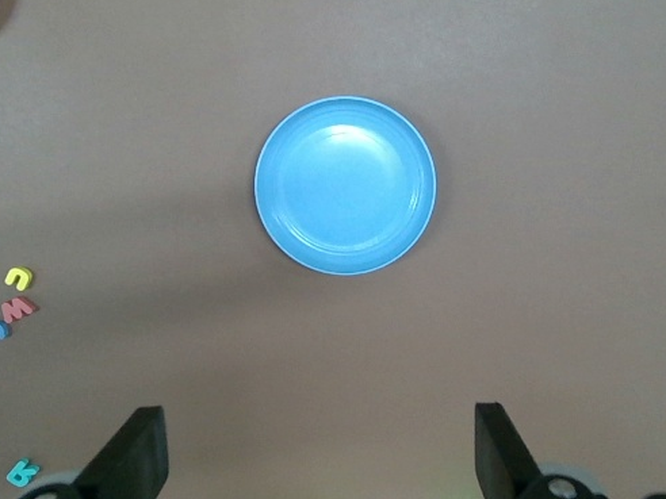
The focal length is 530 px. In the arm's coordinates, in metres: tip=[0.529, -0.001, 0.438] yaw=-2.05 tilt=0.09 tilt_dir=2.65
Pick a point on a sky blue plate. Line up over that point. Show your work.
Sky blue plate: pixel (345, 179)
Where the gripper would land: (343, 193)
Error right in the image: about 0.003 m
Error up in the image: about 0.016 m
Image right, in the arm's axes = (cos(yaw), sin(yaw)) = (cos(-2.05), sin(-2.05)) = (-0.461, -0.887)
Image up, in the arm's axes = (-sin(yaw), cos(yaw)) = (0.887, -0.461)
Move = error right * image right + error up * image up = 0.003 * (-0.461, -0.887) + 0.016 * (0.887, -0.461) = (0.013, -0.010) m
New position = tip + move = (0.529, -0.001) + (0.013, -0.010) = (0.542, -0.011) m
Length of the move = sqrt(0.013^2 + (-0.010)^2) = 0.016 m
Lined up to begin with (within 0.02 m)? 0.016 < 0.02, so yes
